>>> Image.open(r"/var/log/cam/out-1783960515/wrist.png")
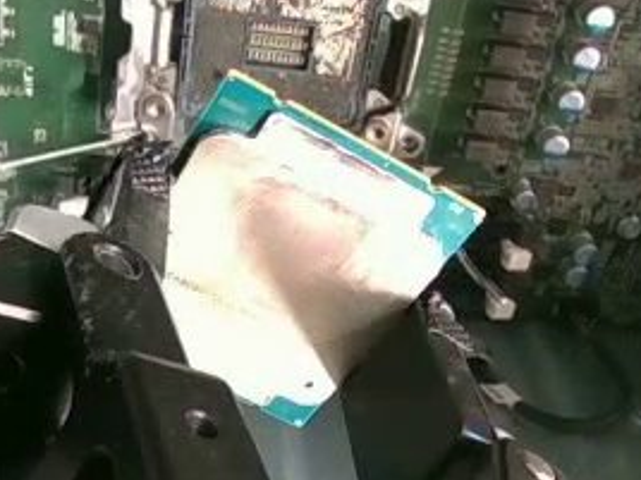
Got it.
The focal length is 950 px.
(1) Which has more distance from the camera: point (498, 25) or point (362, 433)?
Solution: point (498, 25)
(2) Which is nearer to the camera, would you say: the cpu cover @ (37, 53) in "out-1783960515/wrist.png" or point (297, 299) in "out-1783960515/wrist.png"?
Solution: point (297, 299) in "out-1783960515/wrist.png"
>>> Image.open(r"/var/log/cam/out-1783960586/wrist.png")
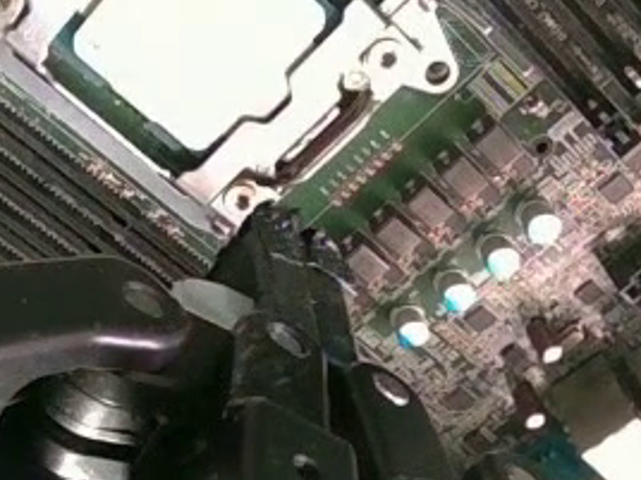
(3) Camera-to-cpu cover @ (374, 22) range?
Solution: roughly 206 millimetres
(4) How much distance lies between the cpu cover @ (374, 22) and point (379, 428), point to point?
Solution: roughly 115 millimetres
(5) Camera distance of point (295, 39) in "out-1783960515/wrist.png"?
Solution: roughly 293 millimetres
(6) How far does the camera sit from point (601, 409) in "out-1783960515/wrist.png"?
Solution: roughly 318 millimetres
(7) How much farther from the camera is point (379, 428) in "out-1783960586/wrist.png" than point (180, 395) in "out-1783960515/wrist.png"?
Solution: 26 millimetres
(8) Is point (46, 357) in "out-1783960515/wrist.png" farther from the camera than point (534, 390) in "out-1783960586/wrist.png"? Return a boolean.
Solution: false
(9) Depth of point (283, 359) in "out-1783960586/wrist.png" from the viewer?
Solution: roughly 116 millimetres
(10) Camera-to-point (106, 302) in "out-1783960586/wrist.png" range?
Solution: roughly 104 millimetres
